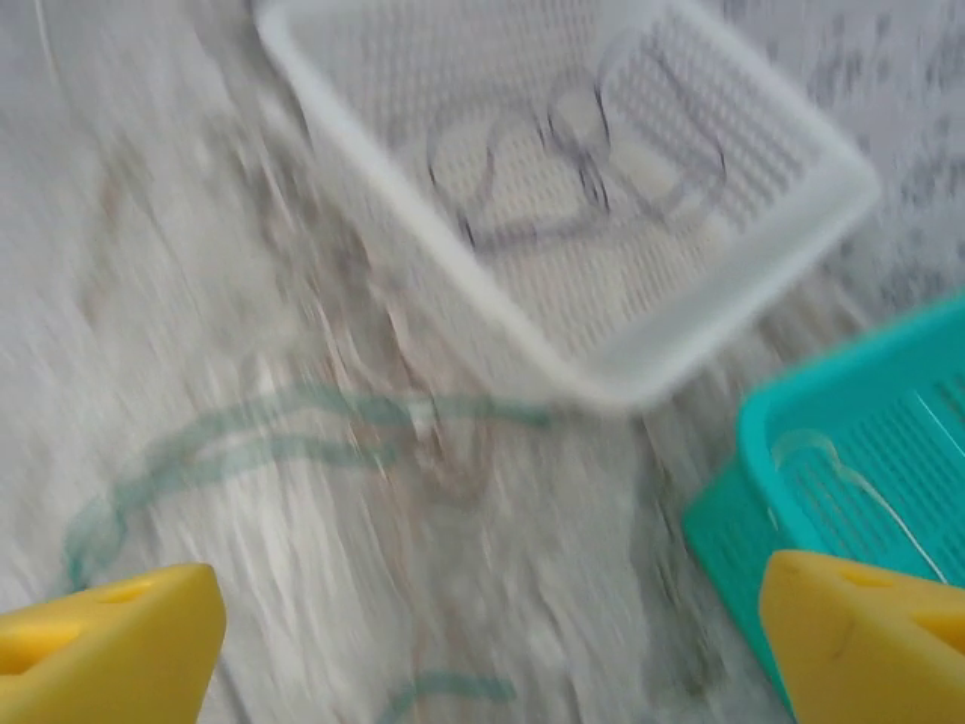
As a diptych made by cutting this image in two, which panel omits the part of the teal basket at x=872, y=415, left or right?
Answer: left
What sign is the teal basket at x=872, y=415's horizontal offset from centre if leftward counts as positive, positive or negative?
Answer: negative
